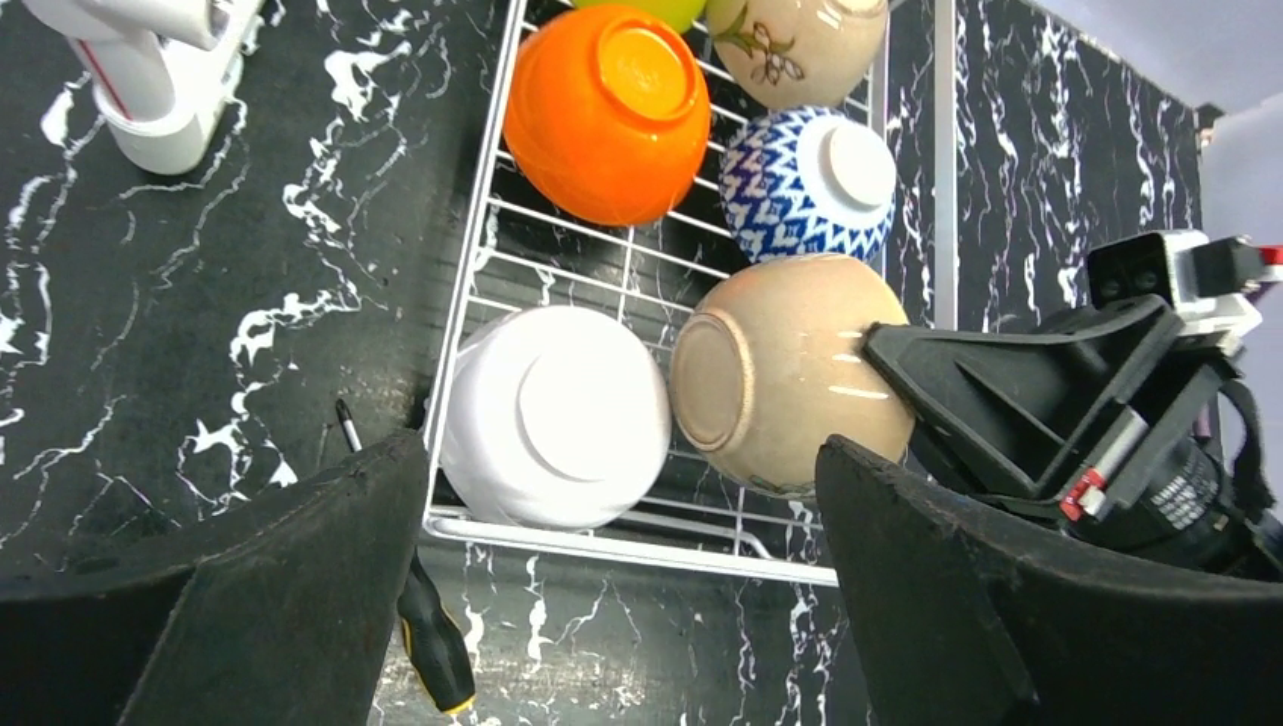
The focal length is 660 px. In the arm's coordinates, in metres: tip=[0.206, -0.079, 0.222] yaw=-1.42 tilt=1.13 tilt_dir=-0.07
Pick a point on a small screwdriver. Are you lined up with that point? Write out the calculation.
Small screwdriver: at (436, 636)
Where the gripper would land if lowered straight down: (489, 471)
Gap right in the picture ≈ -0.007 m
Gap up in the picture ≈ -0.073 m
Picture right, in the arm's axes = (cos(yaw), sin(yaw)) = (cos(-1.42), sin(-1.42)) = (0.150, -0.989)
Picture up, in the arm's axes = (-sin(yaw), cos(yaw)) = (0.989, 0.150)
Move = gap right * picture right + gap up * picture up = -0.007 * (0.150, -0.989) + (-0.073) * (0.989, 0.150) = (-0.073, -0.004) m
Target = tip + move = (0.206, -0.079) + (-0.073, -0.004) = (0.133, -0.083) m
Distance to move = sqrt((-0.073)^2 + (-0.004)^2) = 0.073 m
Lined up (within 0.02 m)? 0.073 >= 0.02, so no
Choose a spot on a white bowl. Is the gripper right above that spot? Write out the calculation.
White bowl: at (556, 416)
Where the gripper would land if lowered straight down: (489, 471)
Gap right in the picture ≈ 0.023 m
Gap up in the picture ≈ 0.022 m
Picture right, in the arm's axes = (cos(yaw), sin(yaw)) = (cos(-1.42), sin(-1.42)) = (0.150, -0.989)
Picture up, in the arm's axes = (-sin(yaw), cos(yaw)) = (0.989, 0.150)
Move = gap right * picture right + gap up * picture up = 0.023 * (0.150, -0.989) + 0.022 * (0.989, 0.150) = (0.025, -0.019) m
Target = tip + move = (0.206, -0.079) + (0.025, -0.019) = (0.231, -0.098) m
Distance to move = sqrt(0.025^2 + (-0.019)^2) = 0.031 m
Lined up (within 0.02 m)? 0.031 >= 0.02, so no
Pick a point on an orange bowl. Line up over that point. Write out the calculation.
Orange bowl: at (605, 108)
Where the gripper would land if lowered straight down: (489, 471)
Gap right in the picture ≈ 0.043 m
Gap up in the picture ≈ 0.166 m
Picture right, in the arm's axes = (cos(yaw), sin(yaw)) = (cos(-1.42), sin(-1.42)) = (0.150, -0.989)
Picture up, in the arm's axes = (-sin(yaw), cos(yaw)) = (0.989, 0.150)
Move = gap right * picture right + gap up * picture up = 0.043 * (0.150, -0.989) + 0.166 * (0.989, 0.150) = (0.171, -0.018) m
Target = tip + move = (0.206, -0.079) + (0.171, -0.018) = (0.377, -0.097) m
Distance to move = sqrt(0.171^2 + (-0.018)^2) = 0.172 m
Lined up already (within 0.02 m)? 0.172 >= 0.02, so no
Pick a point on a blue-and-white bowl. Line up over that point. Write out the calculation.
Blue-and-white bowl: at (810, 182)
Where the gripper would land if lowered straight down: (489, 471)
Gap right in the picture ≈ 0.163 m
Gap up in the picture ≈ 0.156 m
Picture right, in the arm's axes = (cos(yaw), sin(yaw)) = (cos(-1.42), sin(-1.42)) = (0.150, -0.989)
Picture up, in the arm's axes = (-sin(yaw), cos(yaw)) = (0.989, 0.150)
Move = gap right * picture right + gap up * picture up = 0.163 * (0.150, -0.989) + 0.156 * (0.989, 0.150) = (0.179, -0.138) m
Target = tip + move = (0.206, -0.079) + (0.179, -0.138) = (0.385, -0.217) m
Distance to move = sqrt(0.179^2 + (-0.138)^2) = 0.226 m
Lined up already (within 0.02 m)? 0.226 >= 0.02, so no
